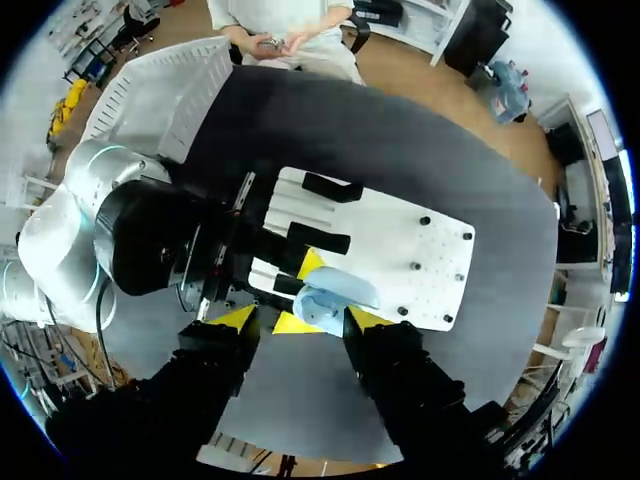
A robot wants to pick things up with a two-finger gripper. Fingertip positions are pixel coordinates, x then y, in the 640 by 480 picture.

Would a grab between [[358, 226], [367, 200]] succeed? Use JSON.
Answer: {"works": false, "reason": "slips"}

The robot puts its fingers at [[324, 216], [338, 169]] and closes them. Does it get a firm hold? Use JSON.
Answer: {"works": true}

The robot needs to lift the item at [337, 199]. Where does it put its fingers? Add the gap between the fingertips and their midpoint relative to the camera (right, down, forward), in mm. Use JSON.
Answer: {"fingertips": [[326, 208], [335, 175]], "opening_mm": 43, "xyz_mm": [27, -50, 251]}

